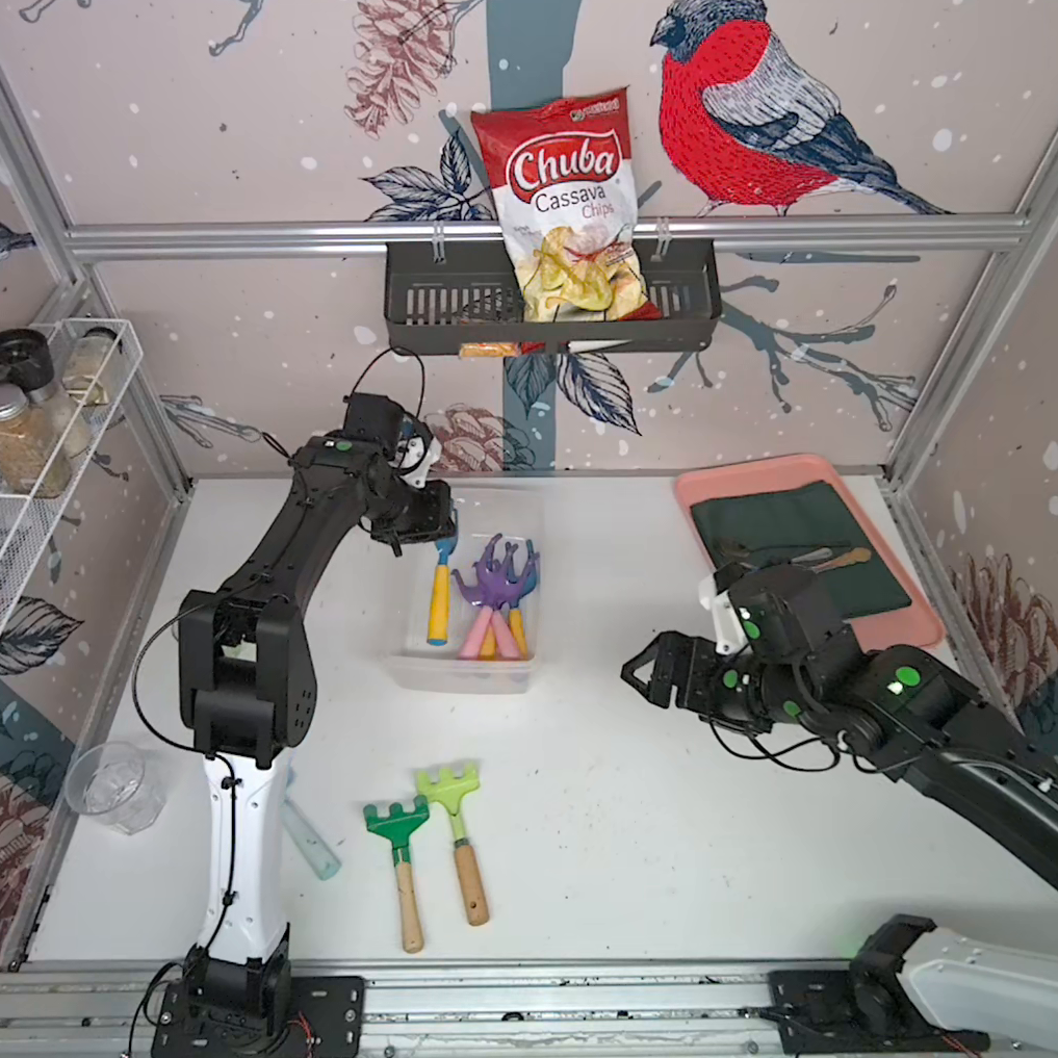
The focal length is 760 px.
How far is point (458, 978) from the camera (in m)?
0.781
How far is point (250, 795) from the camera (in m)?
0.610
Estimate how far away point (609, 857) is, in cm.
85.0
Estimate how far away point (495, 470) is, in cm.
127.5
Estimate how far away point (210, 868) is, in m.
0.632
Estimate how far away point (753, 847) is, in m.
0.857
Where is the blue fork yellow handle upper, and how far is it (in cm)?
(519, 591), 104.9 cm
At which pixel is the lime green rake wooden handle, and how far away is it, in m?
(452, 789), 0.903 m
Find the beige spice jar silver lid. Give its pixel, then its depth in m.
(27, 437), 0.730 m
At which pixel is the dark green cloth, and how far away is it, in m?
(805, 530), 1.151 m
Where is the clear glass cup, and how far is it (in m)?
(117, 783), 0.895 m
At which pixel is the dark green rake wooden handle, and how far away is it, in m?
(398, 826), 0.869 m
